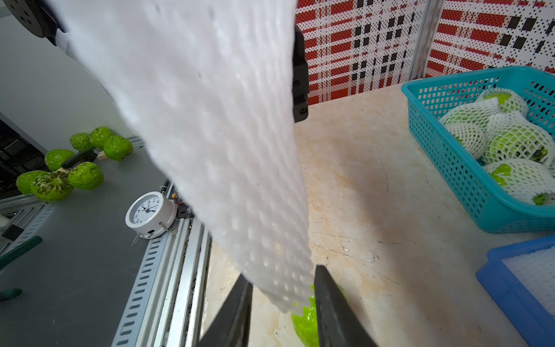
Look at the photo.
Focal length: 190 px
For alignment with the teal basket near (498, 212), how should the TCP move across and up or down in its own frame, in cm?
right: 29.8, then down: 7.9
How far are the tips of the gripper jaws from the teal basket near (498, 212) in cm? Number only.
34.4
